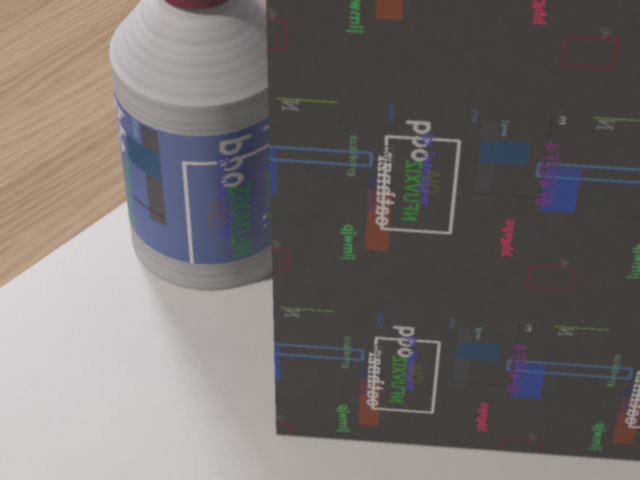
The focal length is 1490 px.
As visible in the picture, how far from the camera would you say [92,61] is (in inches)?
74.34

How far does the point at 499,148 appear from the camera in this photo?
0.416 m

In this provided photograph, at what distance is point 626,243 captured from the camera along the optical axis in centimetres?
43.8

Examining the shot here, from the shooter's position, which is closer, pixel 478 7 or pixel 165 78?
pixel 478 7

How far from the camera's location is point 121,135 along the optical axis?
1.759 ft

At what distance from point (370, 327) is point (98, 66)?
4.785 feet

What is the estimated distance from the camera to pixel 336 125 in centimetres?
41.5

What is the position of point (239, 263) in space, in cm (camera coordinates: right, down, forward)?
(-3.0, 0.9, 55.9)

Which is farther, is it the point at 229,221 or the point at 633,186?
the point at 229,221

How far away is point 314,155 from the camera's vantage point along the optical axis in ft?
1.390

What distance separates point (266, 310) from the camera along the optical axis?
560 millimetres

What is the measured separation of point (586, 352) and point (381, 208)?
8.9 centimetres

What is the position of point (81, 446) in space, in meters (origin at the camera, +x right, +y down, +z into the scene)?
(-0.083, 0.071, 0.516)

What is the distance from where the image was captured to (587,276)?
0.450 meters

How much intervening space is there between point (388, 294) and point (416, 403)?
0.055 meters

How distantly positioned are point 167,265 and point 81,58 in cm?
137.3

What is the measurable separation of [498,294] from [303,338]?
2.60 inches

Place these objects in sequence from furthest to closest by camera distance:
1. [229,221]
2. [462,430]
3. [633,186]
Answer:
[229,221] > [462,430] > [633,186]

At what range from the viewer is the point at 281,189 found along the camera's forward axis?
0.434m

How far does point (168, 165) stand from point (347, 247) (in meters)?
0.100

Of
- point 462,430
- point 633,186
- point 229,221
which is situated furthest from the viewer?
point 229,221

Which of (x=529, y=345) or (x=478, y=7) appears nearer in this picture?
(x=478, y=7)

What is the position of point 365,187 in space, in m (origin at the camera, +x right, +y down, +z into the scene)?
(0.013, -0.015, 0.431)
